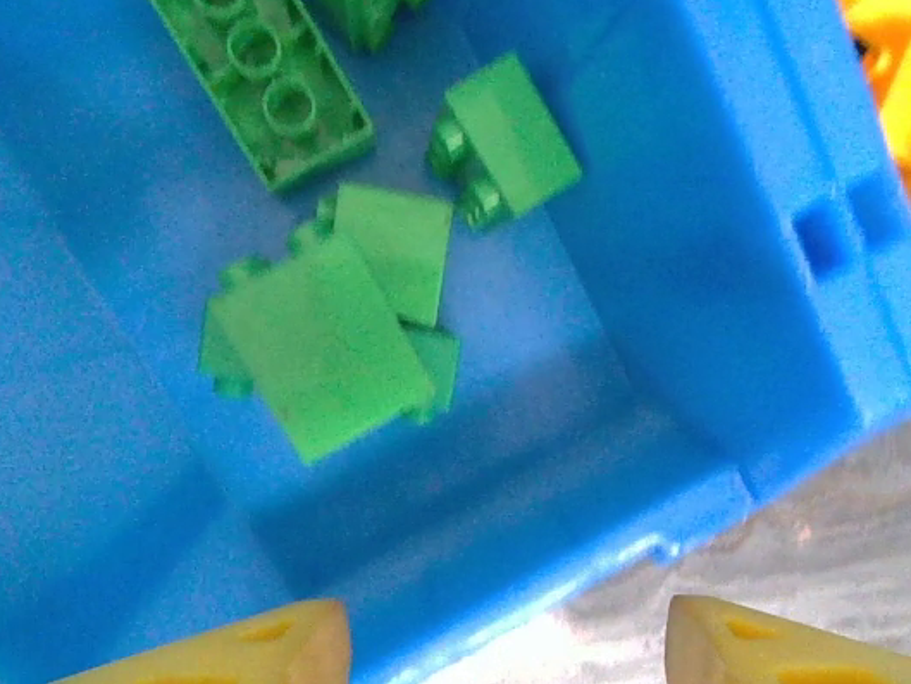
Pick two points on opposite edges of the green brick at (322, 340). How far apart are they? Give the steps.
Physical size ≈ 3.1 cm
Opposite edges: (251, 380), (387, 305)
Size in the image = √((387 − 251)² + (380 − 305)²) = 155 px
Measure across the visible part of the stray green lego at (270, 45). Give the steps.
Physical size ≈ 3.1 cm
Opposite edges: (204, 86), (312, 21)
Size in the image = √((312 − 204)² + (86 − 21)²) = 126 px
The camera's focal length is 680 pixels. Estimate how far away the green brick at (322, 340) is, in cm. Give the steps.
Depth = focal length × physical size / size in the image = 680 × 3.1 / 155 = 13.6 cm
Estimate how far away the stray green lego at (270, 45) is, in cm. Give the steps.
Depth = focal length × physical size / size in the image = 680 × 3.1 / 126 = 16.7 cm
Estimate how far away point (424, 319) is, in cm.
17.2
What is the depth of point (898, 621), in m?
0.248
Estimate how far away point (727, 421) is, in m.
0.158
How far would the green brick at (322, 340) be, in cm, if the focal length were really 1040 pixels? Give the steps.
Depth = focal length × physical size / size in the image = 1040 × 3.1 / 155 = 20.8 cm
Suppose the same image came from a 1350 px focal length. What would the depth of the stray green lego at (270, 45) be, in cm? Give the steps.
Depth = focal length × physical size / size in the image = 1350 × 3.1 / 126 = 33.2 cm
